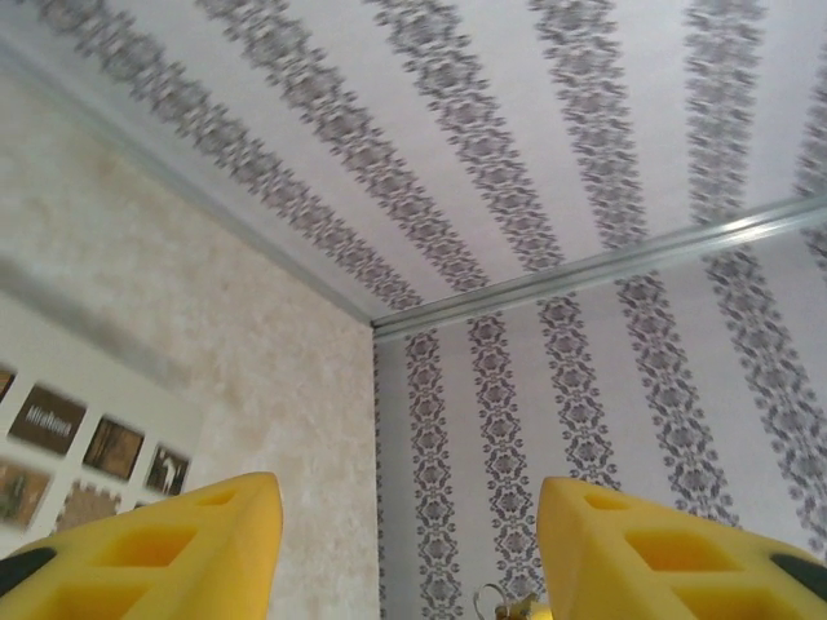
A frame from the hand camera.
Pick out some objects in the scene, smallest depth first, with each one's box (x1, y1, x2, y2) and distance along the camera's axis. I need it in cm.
1. brown picture tile panel: [9, 385, 85, 455], 33.5 cm
2. brown picture tile panel: [54, 480, 121, 532], 34.2 cm
3. brown picture tile panel: [83, 416, 143, 480], 37.0 cm
4. brown picture tile panel: [146, 444, 190, 496], 40.3 cm

